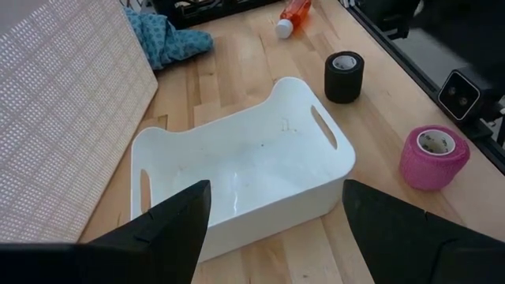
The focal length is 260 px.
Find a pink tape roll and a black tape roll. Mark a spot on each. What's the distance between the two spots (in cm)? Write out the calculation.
Pink tape roll: pixel (432, 158), depth ≈ 22.4 cm
Black tape roll: pixel (345, 76), depth ≈ 31.9 cm
Offset across the image ≈ 10.8 cm
Depth offset = 31.9 - 22.4 = 9.5 cm
Total distance = √(offset across the image² + depth offset²) = √(10.8² + 9.5²) = 14.4 cm
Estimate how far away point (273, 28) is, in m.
0.512
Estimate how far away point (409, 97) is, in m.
0.335
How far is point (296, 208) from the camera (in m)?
0.220
